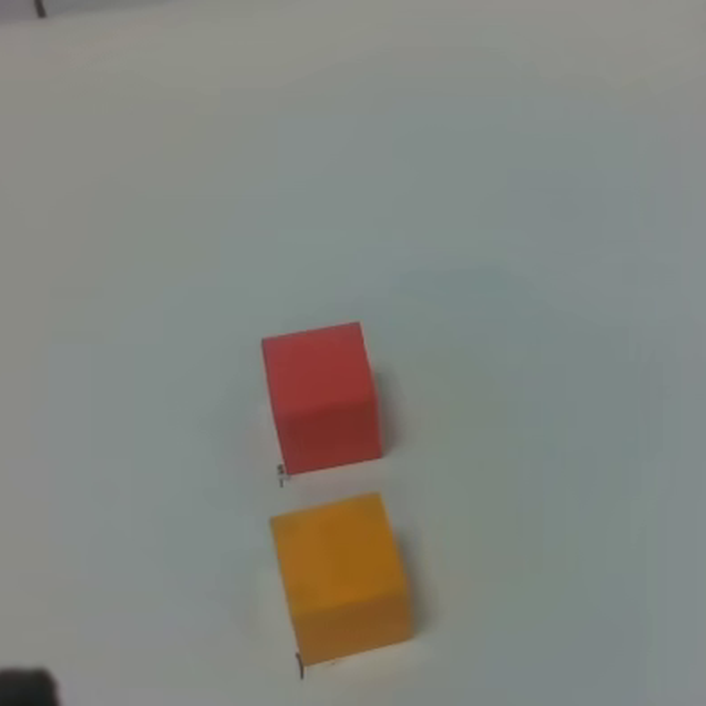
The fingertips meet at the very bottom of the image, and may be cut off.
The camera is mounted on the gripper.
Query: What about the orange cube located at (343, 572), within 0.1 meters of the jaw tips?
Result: No.
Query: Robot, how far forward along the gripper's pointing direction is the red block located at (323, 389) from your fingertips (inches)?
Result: 11.6 inches.
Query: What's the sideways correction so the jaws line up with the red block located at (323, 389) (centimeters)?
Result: 2.2 centimeters to the left.
